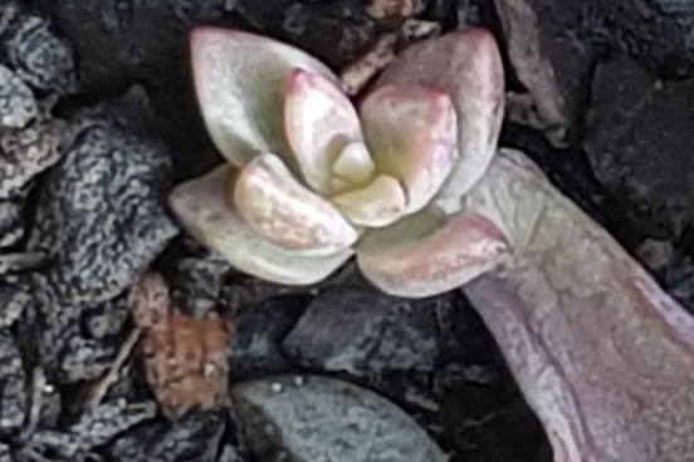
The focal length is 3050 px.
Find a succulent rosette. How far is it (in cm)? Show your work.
Pixel: (347, 161)
Endpoints: (179, 186), (483, 171)
Span in the image = √((483 - 179)² + (186 - 171)²) = 304 px
Physical span ≈ 1.5 cm
Distance from the camera = focal length × physical span / span in the image = 3050 × 1.5 / 304 = 15.0 cm
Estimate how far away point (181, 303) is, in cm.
15.3
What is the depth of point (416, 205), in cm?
14.6
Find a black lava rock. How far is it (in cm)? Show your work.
Pixel: (97, 237)
Endpoints: (57, 370), (127, 127)
Span in the image = √((127 - 57)² + (370 - 127)²) = 253 px
Physical span ≈ 1.3 cm
Distance from the camera = focal length × physical span / span in the image = 3050 × 1.3 / 253 = 15.7 cm
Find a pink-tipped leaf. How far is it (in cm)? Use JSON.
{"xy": [240, 237], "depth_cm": 14.6}
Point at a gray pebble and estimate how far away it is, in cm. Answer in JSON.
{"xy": [365, 333], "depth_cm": 15.4}
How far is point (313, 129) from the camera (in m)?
0.145
